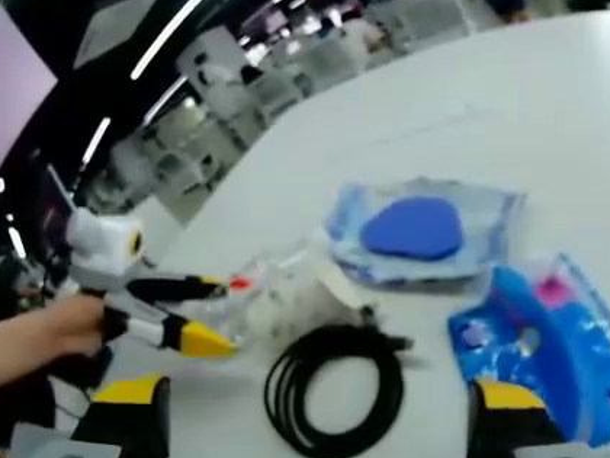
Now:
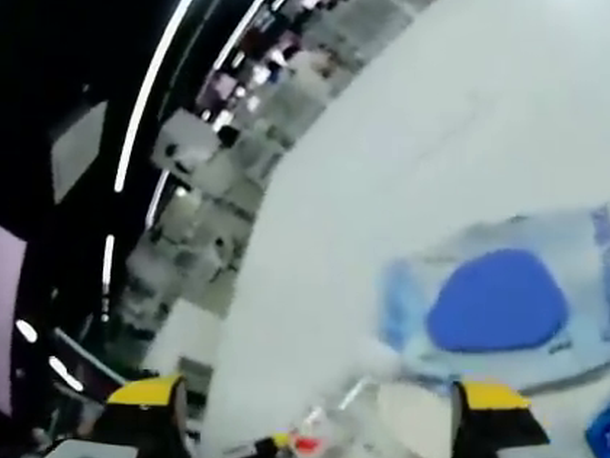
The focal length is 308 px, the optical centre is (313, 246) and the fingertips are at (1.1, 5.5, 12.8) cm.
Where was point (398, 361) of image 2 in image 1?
[332, 247]
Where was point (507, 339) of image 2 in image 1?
[413, 250]
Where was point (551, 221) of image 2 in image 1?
[474, 191]
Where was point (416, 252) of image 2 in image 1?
[372, 184]
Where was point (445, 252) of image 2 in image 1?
[394, 190]
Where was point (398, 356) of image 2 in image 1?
[333, 244]
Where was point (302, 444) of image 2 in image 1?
[237, 283]
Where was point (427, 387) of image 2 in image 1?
[343, 269]
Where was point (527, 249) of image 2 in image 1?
[450, 202]
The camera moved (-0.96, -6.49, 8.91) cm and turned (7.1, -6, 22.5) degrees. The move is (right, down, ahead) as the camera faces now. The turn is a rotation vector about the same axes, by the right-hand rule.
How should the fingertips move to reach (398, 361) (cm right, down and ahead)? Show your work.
Match in image 1: (332, 247)
Lens distortion: too large to triangulate
Estimated depth ≈ 24.4 cm
Right of the camera ≈ 7.3 cm
Down from the camera ≈ 9.8 cm
From the fingertips = (right, down, depth) − fingertips = (7.3, 9.8, 24.4) − (1.1, 5.5, 12.8) = (6.2, 4.3, 11.6) cm
Between the fingers? no
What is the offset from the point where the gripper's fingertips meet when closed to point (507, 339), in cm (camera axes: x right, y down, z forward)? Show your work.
Match in image 1: (413, 250)
Lens distortion: too large to triangulate
Estimated depth ≈ 16.4 cm
Right of the camera ≈ 12.5 cm
Down from the camera ≈ 6.0 cm
From the fingertips = (right, down, depth) − fingertips = (12.5, 6.0, 16.4) − (1.1, 5.5, 12.8) = (11.4, 0.5, 3.6) cm
Between the fingers? no
